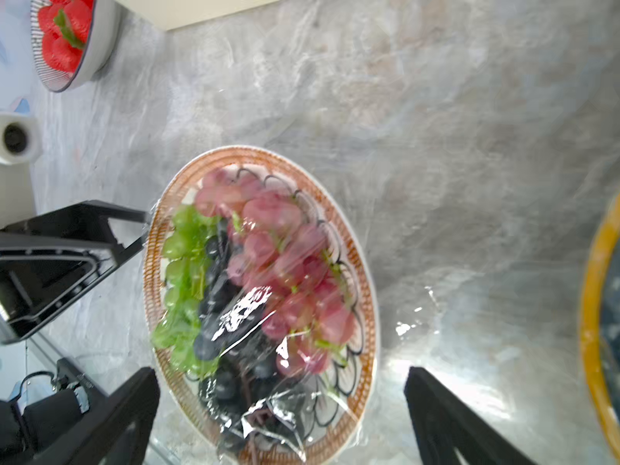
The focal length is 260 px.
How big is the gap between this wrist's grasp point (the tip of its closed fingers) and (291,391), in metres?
0.077

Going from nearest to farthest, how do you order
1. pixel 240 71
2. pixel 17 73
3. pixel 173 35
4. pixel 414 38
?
pixel 414 38, pixel 240 71, pixel 173 35, pixel 17 73

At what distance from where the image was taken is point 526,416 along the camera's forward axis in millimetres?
139

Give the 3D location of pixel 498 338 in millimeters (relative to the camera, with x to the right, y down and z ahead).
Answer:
(95, 50, 143)

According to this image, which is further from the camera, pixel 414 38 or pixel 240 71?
pixel 240 71

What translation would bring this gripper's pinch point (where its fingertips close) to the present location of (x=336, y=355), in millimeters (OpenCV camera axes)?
(23, 17, 60)

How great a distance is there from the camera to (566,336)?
5.17 inches

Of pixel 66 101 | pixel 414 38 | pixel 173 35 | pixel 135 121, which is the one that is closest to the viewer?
pixel 414 38

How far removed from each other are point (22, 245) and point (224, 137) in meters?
0.154

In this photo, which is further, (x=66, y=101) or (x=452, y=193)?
(x=66, y=101)

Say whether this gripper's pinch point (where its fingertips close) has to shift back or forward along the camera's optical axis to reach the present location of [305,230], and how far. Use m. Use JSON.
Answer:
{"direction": "forward", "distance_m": 0.056}

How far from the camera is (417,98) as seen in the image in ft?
0.510

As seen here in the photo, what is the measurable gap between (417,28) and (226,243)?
0.536ft

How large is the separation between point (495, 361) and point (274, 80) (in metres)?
0.218

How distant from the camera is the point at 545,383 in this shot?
136mm

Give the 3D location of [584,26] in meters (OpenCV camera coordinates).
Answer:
(0.119, -0.084, 0.126)

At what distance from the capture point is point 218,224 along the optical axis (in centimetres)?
17.2

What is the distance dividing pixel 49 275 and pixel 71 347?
1.174ft

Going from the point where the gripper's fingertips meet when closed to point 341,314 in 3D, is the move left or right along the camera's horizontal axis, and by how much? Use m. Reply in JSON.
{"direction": "right", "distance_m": 0.024}

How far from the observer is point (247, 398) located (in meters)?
0.164

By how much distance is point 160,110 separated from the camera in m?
0.264

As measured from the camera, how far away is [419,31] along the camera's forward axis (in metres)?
0.154

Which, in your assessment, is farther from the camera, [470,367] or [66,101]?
[66,101]

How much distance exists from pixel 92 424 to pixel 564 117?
20.4 centimetres

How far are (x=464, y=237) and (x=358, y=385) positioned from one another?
0.093m

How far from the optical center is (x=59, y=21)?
27.9 centimetres

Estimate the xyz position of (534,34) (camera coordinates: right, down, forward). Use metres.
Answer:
(0.105, -0.087, 0.133)
